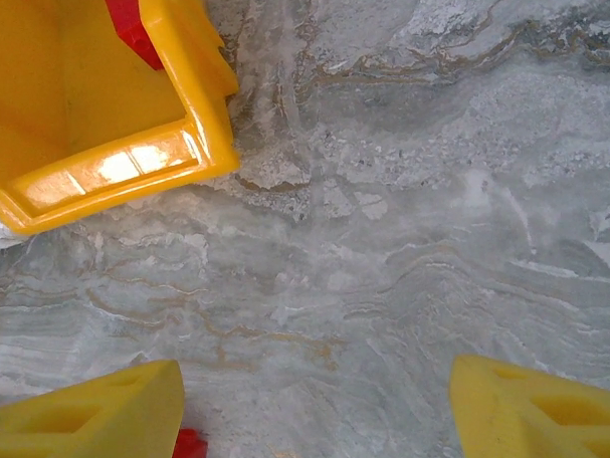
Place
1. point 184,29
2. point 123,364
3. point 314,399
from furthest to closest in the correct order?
point 123,364 → point 314,399 → point 184,29

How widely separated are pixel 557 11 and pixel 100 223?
0.255 m

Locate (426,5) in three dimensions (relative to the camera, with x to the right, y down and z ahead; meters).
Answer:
(0.061, -0.112, 0.194)

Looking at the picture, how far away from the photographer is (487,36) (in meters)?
0.183

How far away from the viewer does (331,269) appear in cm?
18.4

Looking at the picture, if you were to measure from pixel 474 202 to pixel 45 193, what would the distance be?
19.6cm

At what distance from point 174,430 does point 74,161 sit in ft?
0.446

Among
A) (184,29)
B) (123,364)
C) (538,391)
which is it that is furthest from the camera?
(123,364)

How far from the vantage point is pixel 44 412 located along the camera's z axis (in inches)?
2.74

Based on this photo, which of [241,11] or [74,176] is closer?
[74,176]

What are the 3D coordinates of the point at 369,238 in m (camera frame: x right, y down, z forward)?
(0.030, 0.004, 0.181)

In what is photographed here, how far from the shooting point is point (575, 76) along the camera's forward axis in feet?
0.558

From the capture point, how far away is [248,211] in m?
0.200

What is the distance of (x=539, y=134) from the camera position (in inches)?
6.69

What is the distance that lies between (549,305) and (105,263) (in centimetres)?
21.8

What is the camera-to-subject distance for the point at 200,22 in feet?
0.543

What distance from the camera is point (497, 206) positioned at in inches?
6.67

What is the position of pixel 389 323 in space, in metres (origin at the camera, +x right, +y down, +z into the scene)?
(0.037, 0.042, 0.173)

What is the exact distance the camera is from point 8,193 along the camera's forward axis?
180 millimetres

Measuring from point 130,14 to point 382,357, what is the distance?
205mm

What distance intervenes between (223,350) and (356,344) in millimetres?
65

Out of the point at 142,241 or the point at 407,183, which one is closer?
the point at 407,183

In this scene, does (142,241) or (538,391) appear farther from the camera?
(142,241)
